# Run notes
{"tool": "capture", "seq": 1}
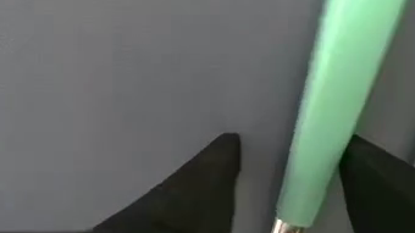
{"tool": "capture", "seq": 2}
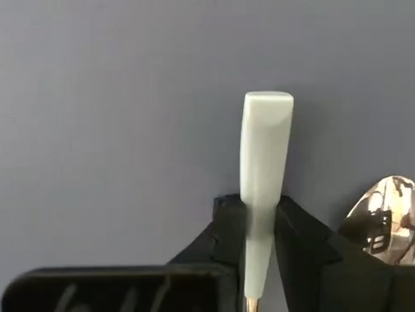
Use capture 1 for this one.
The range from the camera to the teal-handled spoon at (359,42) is 8.3 centimeters.
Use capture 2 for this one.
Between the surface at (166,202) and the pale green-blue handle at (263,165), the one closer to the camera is the pale green-blue handle at (263,165).
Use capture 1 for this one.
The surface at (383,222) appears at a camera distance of 7.6 centimeters.
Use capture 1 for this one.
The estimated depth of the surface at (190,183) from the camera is 7.6 centimeters.
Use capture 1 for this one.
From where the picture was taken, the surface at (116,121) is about 10.2 centimeters away.
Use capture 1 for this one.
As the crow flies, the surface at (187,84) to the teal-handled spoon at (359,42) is 4.2 centimeters.
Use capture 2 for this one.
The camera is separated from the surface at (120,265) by 12.4 centimeters.
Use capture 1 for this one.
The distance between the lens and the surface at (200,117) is 10.1 centimeters.
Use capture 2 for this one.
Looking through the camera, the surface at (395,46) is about 7.4 centimeters away.
